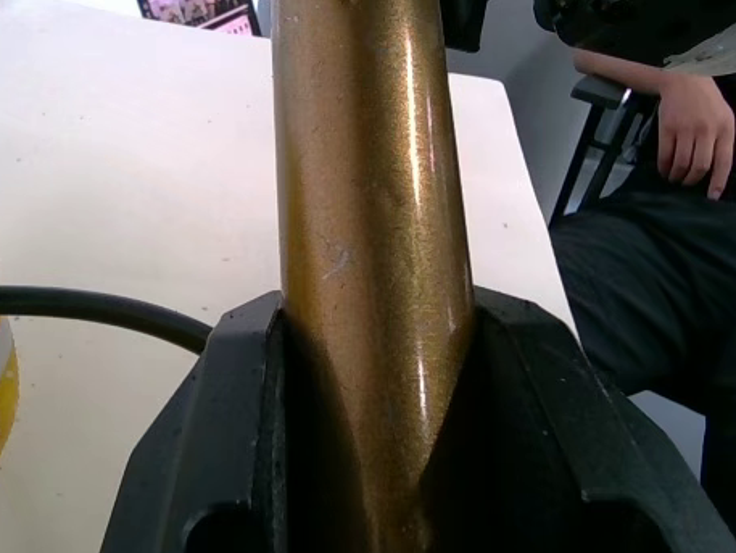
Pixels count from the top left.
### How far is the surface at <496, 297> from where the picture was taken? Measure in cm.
I'd estimate 8.6 cm.

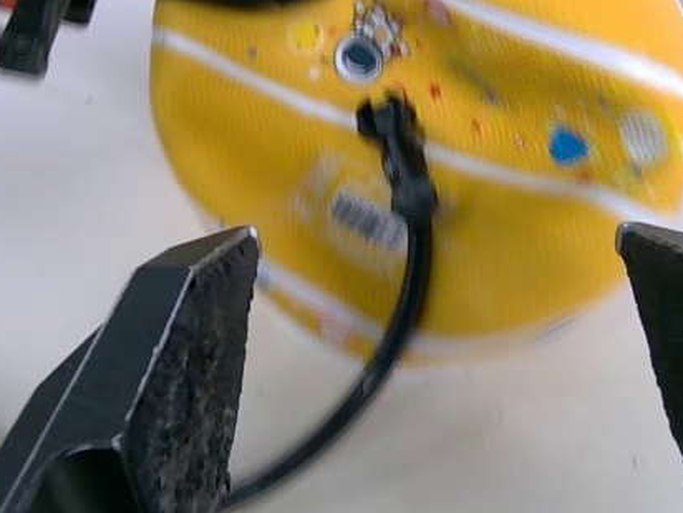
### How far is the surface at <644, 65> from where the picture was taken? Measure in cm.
I'd estimate 16.0 cm.

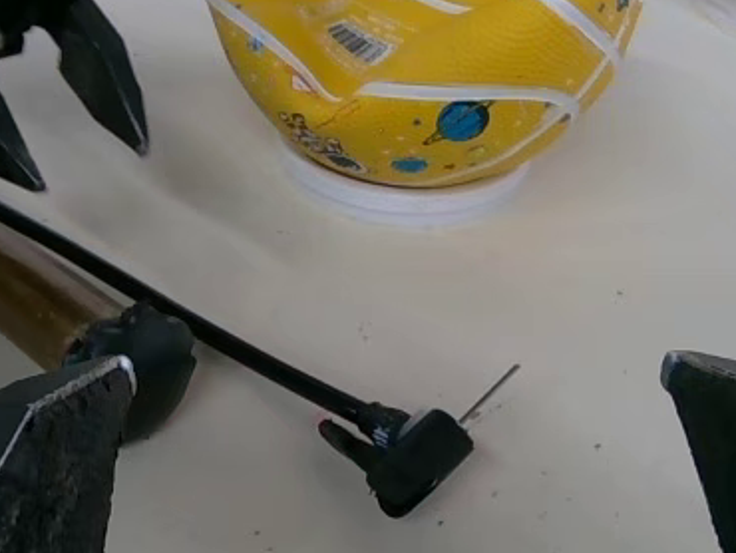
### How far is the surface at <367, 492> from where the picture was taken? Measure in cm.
I'd estimate 22.8 cm.

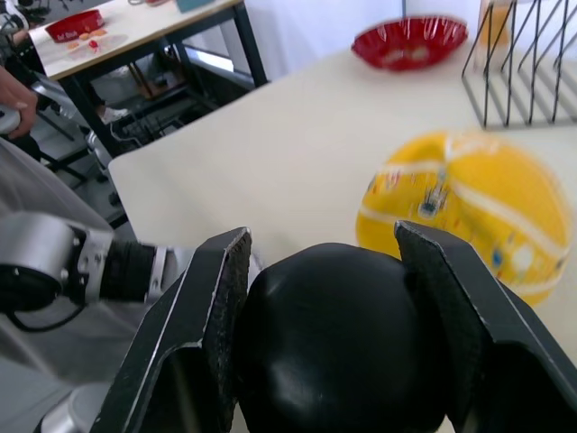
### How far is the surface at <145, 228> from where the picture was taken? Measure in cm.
I'd estimate 57.2 cm.

